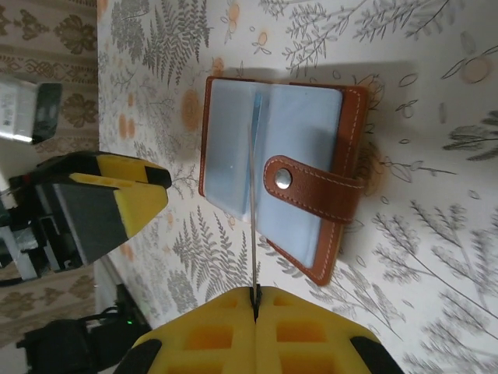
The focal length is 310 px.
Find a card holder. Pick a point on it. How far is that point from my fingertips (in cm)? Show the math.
Where the fingertips would meet: at (255, 302), depth ≈ 9.3 cm
Card holder: at (306, 126), depth ≈ 15.9 cm
Ahead = object depth − fingertip depth = 15.9 − 9.3 = 6.6 cm
Right of the fingertips ≈ 2.8 cm
Down from the fingertips ≈ -6.7 cm
Straight-line distance = √(ahead² + right² + down²) = √(6.6² + 2.8² + (-6.7)²) = 9.8 cm
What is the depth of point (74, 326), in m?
0.423
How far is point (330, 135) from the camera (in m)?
0.147
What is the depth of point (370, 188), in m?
0.156
